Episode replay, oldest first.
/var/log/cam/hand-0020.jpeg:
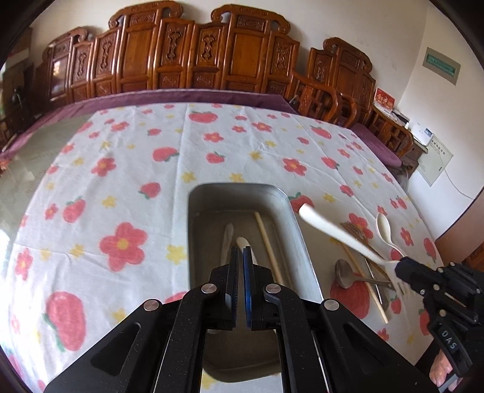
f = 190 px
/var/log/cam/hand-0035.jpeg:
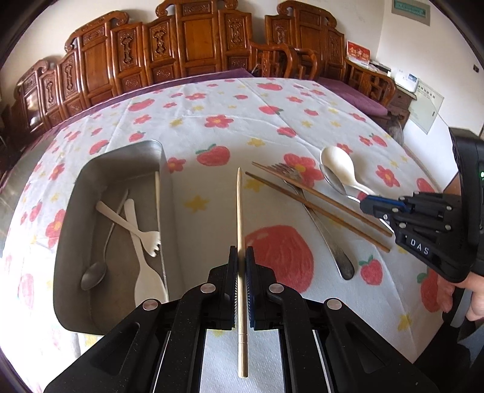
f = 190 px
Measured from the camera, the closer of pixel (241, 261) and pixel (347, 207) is pixel (241, 261).
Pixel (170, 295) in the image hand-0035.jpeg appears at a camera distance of 10.3 cm.
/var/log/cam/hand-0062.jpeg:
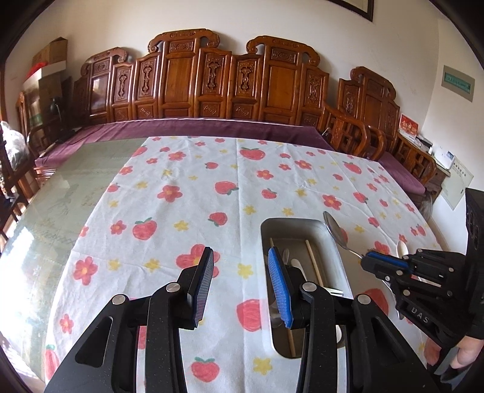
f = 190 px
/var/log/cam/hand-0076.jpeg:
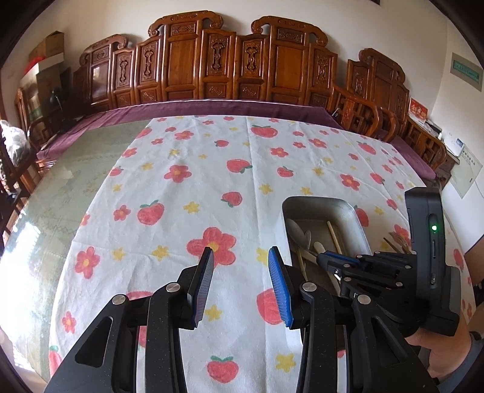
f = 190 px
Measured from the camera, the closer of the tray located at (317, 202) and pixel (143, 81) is the tray located at (317, 202).
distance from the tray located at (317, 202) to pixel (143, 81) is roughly 136.9 cm
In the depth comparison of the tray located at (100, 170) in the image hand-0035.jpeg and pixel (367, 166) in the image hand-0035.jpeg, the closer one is the tray located at (100, 170) in the image hand-0035.jpeg.
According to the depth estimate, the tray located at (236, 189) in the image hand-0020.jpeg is 23.4 cm from the camera.
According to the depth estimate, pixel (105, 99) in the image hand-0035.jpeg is 83.7 cm from the camera.
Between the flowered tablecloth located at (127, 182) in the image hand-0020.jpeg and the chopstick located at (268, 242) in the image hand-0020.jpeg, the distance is 24.4 cm.
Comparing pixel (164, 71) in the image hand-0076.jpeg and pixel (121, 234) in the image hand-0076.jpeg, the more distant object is pixel (164, 71) in the image hand-0076.jpeg.
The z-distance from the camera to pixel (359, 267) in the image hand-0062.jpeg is 29.4 cm.
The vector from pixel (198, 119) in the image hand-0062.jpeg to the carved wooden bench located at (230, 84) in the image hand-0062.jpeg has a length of 32.4 cm.
